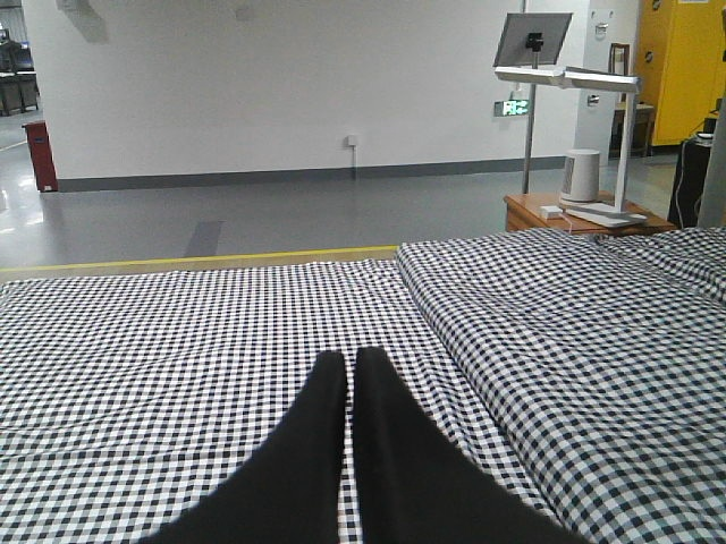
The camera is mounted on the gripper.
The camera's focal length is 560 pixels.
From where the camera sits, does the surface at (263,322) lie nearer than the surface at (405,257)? Yes.
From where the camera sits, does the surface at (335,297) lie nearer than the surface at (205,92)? Yes.
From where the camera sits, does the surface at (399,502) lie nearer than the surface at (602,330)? Yes.
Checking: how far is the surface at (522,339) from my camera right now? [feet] Its depth is about 3.1 feet.
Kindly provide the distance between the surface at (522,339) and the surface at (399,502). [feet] Roughly 3.1 feet.
